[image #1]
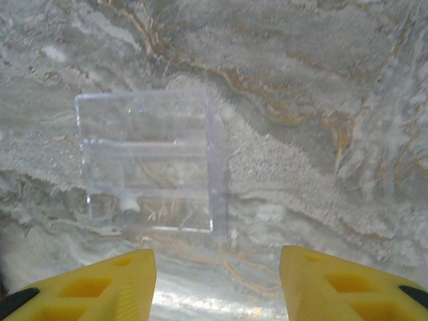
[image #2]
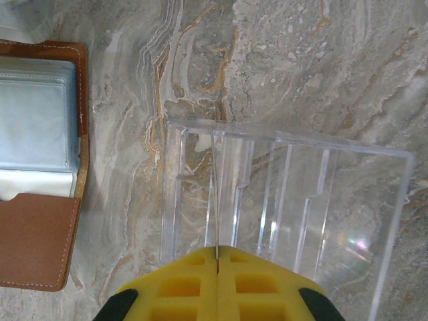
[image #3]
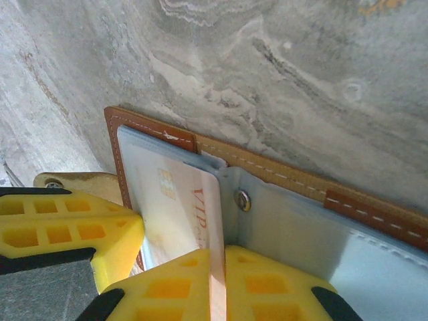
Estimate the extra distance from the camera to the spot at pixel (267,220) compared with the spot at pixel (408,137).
~2.9 cm.

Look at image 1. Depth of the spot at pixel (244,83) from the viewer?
~22.7 cm.

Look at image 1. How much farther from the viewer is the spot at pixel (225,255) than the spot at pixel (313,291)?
~16.6 cm.

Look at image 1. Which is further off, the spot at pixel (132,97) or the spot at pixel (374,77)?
The spot at pixel (132,97).

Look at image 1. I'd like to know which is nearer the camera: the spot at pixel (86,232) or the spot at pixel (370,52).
The spot at pixel (370,52).

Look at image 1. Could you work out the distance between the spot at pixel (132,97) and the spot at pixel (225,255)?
~17.1 cm.

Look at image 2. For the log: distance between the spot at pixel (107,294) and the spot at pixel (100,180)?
~9.2 cm.

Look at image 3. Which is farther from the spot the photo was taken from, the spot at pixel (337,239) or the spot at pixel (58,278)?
The spot at pixel (58,278).

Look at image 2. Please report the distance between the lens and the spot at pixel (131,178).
~18.0 cm.

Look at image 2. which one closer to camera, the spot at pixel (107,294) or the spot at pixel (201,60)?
The spot at pixel (201,60).

